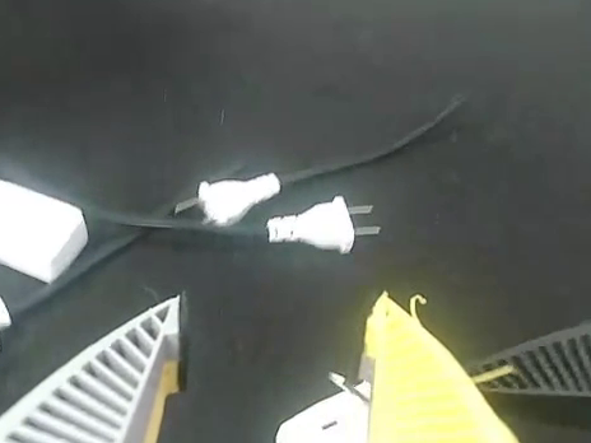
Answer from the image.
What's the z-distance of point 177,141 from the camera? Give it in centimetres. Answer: 30.3 cm.
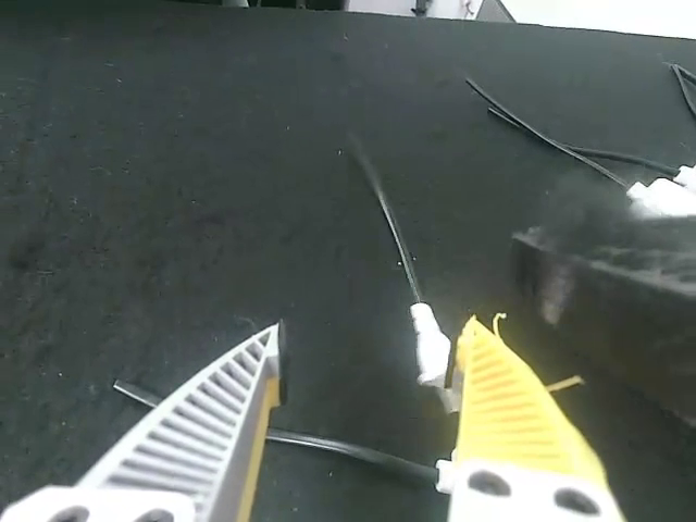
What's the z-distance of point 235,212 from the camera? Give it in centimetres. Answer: 26.8 cm.
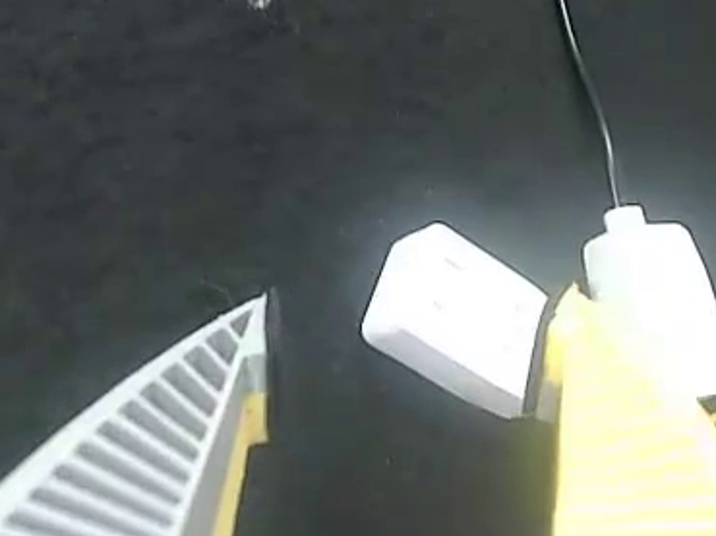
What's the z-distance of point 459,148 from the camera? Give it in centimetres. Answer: 23.9 cm.
